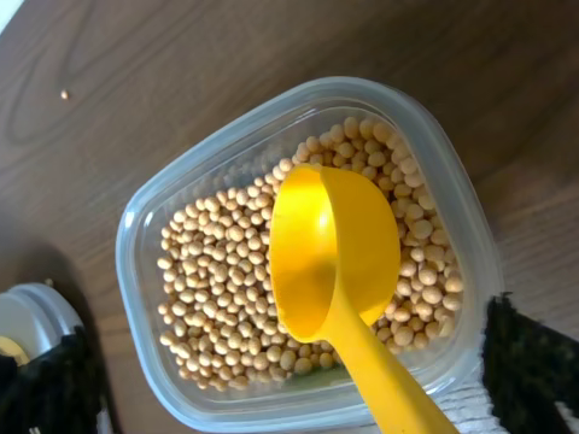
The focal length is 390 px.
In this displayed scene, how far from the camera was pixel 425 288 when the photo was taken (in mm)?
141

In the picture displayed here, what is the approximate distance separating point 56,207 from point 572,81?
38.0 cm

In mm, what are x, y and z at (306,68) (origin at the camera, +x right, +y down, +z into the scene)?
(10, -84, 219)

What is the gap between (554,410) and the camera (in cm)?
6.5

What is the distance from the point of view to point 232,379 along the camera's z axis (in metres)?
0.179

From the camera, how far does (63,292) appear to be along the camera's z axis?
346 mm

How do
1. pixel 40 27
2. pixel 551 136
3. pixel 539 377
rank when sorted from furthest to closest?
pixel 40 27 → pixel 551 136 → pixel 539 377

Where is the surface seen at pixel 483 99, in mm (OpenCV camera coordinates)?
(86, -53, 176)

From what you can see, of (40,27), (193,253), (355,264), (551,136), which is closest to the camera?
(355,264)

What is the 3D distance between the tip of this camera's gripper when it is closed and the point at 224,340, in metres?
0.095

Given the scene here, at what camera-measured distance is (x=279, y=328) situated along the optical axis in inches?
6.83

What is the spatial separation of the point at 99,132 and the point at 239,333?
0.736ft

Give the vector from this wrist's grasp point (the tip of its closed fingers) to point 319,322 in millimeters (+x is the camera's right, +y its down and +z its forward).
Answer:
(14, 3, 44)

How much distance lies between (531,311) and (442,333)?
0.065 m

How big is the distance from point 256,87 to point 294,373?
0.163 meters

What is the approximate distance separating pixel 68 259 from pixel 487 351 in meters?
0.350

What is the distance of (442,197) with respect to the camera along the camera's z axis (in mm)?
127

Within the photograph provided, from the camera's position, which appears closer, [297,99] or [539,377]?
[539,377]

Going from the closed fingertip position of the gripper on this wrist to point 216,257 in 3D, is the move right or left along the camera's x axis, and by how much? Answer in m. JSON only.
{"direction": "left", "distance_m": 0.033}

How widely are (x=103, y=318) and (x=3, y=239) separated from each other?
0.181 metres

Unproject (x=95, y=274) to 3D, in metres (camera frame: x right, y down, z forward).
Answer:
(-0.162, 0.048, 0.320)

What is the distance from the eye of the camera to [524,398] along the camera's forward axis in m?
0.071

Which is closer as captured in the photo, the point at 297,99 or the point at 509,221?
the point at 297,99

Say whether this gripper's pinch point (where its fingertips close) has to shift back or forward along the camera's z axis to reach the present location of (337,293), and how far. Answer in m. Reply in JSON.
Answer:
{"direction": "forward", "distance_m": 0.028}

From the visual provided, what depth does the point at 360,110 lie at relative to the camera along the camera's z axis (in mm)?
141

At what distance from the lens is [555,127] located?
0.164 m

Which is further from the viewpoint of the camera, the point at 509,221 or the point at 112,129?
the point at 112,129
